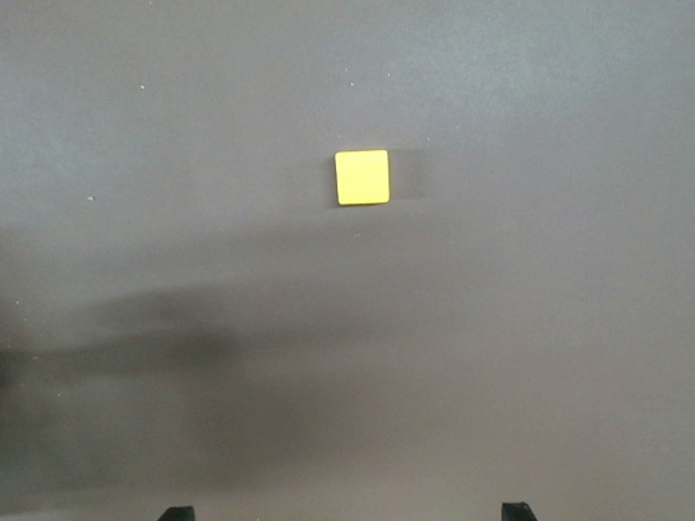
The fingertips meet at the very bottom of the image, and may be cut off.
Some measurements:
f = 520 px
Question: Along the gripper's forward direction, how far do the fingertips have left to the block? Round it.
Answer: 14 inches

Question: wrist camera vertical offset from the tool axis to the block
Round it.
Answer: 7 inches up

